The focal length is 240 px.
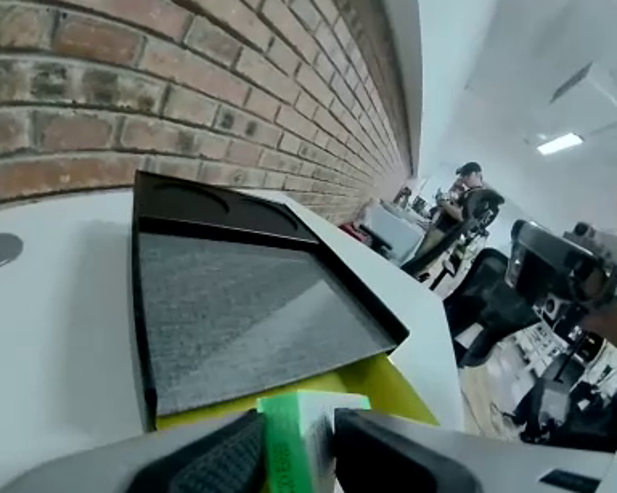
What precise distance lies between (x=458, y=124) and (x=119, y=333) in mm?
4712

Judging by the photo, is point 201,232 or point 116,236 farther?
point 116,236

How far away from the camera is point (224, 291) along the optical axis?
6.58 inches

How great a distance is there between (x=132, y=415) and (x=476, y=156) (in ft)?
16.253

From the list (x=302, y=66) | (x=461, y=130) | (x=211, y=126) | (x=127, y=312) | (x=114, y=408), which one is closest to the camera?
(x=114, y=408)

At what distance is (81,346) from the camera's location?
0.125 m

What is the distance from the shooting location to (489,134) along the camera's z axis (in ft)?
10.946

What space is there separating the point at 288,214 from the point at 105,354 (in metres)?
0.259

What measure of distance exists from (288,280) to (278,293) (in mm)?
24

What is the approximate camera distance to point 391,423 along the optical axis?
0.229 feet

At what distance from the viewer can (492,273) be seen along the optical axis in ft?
3.493

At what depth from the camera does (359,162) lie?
138.3 centimetres

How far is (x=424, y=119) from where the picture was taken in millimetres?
1522

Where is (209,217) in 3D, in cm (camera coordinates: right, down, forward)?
(-9.2, -2.9, 21.9)

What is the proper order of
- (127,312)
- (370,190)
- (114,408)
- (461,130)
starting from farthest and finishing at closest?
(461,130), (370,190), (127,312), (114,408)

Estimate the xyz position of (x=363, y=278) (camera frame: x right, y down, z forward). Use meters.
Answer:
(0.112, 0.063, 0.478)

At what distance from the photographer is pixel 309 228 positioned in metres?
0.311

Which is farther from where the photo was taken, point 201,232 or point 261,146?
point 261,146

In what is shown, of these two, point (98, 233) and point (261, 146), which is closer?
point (98, 233)

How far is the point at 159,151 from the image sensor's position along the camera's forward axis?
37.6 centimetres

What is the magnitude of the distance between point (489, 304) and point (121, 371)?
1.413 m

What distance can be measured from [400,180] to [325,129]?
293.1 centimetres

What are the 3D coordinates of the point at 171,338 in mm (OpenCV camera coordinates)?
(-74, 47, 112)
